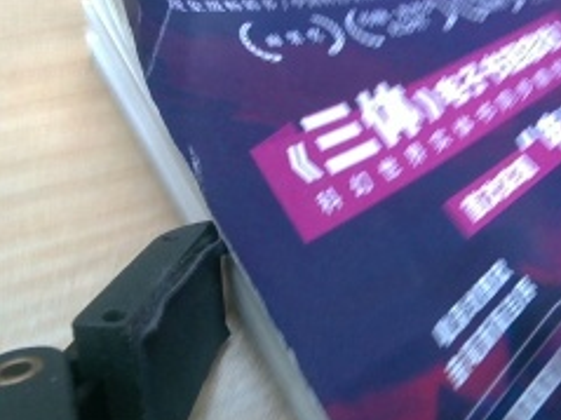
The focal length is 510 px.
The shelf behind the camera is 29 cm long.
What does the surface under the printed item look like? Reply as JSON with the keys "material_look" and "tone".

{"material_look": "wood grain", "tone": "light"}

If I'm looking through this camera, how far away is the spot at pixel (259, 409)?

About 4.0 inches

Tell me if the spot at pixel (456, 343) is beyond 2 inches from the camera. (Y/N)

Y

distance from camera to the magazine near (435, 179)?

About 4.1 inches

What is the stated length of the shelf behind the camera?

The shelf is stated to be 29 cm long.

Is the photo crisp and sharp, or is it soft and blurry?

The photo is soft and blurry.

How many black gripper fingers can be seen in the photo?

One black gripper finger can be seen.

